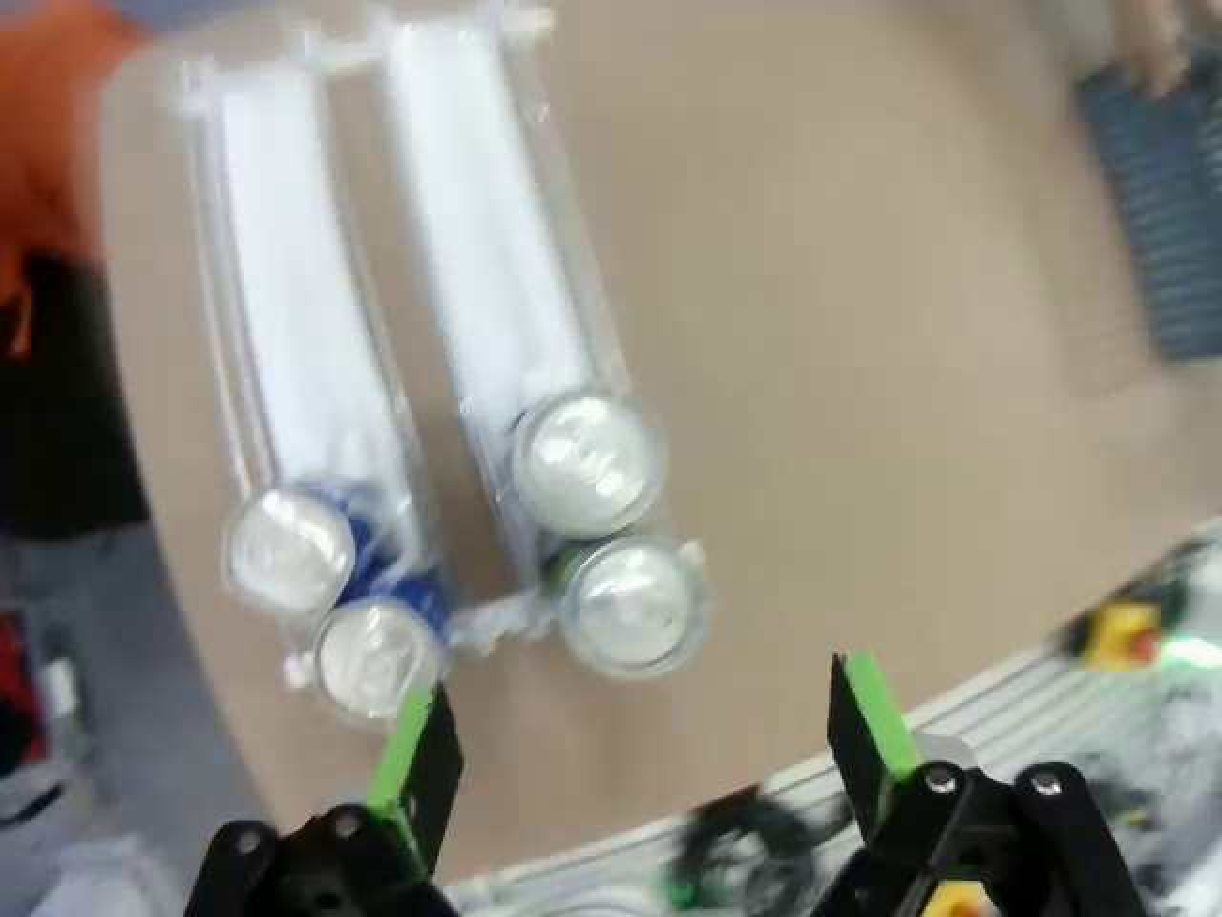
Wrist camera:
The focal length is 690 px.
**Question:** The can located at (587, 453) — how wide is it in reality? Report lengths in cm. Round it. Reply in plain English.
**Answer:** Width-wise, the can located at (587, 453) comes in at 6 cm.

